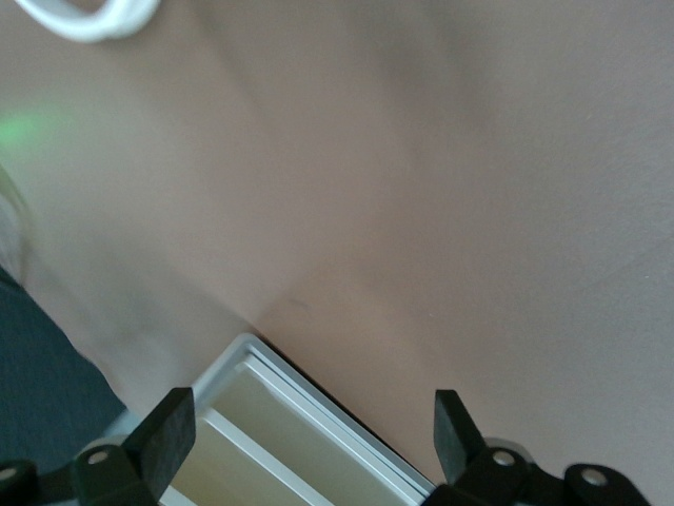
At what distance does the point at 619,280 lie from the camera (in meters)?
0.23

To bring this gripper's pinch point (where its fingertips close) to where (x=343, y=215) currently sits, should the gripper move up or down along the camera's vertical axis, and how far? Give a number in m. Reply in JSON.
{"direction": "up", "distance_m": 0.092}

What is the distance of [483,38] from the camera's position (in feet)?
0.65

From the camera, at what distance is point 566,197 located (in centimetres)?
22.2

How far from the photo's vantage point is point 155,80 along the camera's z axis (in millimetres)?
295

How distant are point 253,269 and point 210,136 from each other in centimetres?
12.1

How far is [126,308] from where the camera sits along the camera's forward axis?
1.680 ft

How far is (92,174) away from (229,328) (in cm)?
20.2

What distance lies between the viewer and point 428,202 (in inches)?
10.19

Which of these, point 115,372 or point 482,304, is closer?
point 482,304

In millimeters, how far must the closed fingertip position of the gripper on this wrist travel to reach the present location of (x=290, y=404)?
275

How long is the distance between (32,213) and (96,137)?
0.20 m

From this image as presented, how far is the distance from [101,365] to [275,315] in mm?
439

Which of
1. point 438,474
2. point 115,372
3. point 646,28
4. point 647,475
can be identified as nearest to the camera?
point 646,28

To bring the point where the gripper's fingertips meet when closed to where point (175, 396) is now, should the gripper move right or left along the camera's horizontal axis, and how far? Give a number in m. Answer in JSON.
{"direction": "left", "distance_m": 0.047}

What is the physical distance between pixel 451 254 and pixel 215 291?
24.6 centimetres

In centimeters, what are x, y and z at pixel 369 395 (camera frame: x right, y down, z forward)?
(2.8, 13.6, 40.2)

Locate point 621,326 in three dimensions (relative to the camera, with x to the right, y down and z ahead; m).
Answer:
(0.173, 0.042, 0.249)

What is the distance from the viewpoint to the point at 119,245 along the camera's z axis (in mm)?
437

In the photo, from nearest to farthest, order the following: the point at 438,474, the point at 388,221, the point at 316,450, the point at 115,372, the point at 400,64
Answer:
the point at 400,64 < the point at 388,221 < the point at 438,474 < the point at 316,450 < the point at 115,372

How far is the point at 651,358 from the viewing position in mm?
253

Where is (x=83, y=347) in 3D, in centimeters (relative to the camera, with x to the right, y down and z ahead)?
(-41.1, 14.4, 64.9)

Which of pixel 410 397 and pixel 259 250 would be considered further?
pixel 410 397

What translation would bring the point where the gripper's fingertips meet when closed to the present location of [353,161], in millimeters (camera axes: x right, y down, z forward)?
(19, -124, 100)

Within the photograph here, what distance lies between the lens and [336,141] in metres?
0.26

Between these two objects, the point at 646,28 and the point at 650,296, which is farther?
the point at 650,296
